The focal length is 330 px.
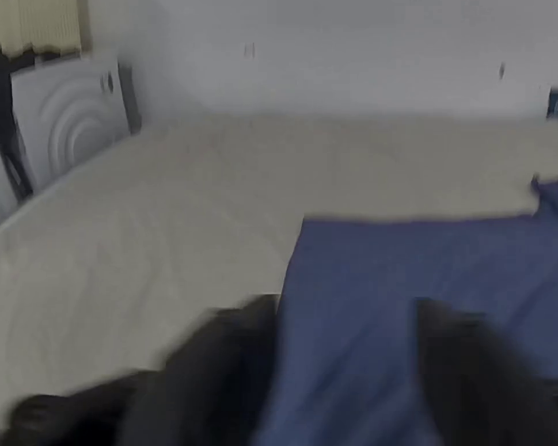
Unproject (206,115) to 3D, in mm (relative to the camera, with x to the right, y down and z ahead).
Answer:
(-313, -430, 1300)

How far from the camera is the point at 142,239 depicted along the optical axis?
57.7 cm

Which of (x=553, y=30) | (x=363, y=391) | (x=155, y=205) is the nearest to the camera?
(x=363, y=391)

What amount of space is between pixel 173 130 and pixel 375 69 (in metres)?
0.768

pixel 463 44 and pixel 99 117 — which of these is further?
pixel 99 117

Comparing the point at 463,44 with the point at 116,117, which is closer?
the point at 463,44

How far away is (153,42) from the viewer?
49.25 inches

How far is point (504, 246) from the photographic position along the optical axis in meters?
0.423

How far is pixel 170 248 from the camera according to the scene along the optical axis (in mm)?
548

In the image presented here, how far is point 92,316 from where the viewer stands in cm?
43.5

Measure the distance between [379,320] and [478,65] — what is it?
1.058m

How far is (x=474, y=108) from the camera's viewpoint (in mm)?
1020

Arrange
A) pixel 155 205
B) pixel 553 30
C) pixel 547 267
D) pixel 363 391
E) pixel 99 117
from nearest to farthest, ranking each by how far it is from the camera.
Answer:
pixel 363 391, pixel 547 267, pixel 155 205, pixel 553 30, pixel 99 117

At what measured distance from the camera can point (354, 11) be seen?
96.1 centimetres

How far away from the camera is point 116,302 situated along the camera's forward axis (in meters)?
0.454

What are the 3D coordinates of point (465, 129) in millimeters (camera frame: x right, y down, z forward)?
(567, -273, 858)

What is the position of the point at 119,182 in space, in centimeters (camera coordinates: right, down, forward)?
(-41.2, -8.6, 78.9)

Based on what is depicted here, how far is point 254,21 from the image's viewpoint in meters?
1.083

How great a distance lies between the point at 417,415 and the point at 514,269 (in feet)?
0.850

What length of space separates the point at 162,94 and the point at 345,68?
0.837 metres

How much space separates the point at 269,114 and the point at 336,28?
0.407 metres

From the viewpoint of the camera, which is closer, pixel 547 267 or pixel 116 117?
pixel 547 267

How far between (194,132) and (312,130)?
0.405 meters
